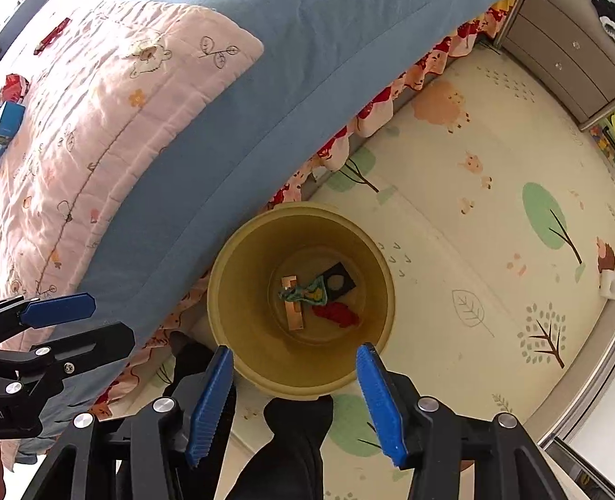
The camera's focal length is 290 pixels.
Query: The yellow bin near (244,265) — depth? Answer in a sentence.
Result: The yellow bin near (244,265) appears at a camera distance of 0.499 m.
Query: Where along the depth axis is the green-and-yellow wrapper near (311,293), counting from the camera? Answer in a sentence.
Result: The green-and-yellow wrapper near (311,293) is at a depth of 0.637 m.
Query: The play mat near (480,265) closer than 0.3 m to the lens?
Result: no
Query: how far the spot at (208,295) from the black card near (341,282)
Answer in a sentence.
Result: Taking depth into account, the spot at (208,295) and the black card near (341,282) are 0.325 m apart.
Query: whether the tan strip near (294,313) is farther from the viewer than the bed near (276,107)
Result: yes
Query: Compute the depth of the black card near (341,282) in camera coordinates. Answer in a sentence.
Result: Looking through the camera, the black card near (341,282) is about 0.648 m away.
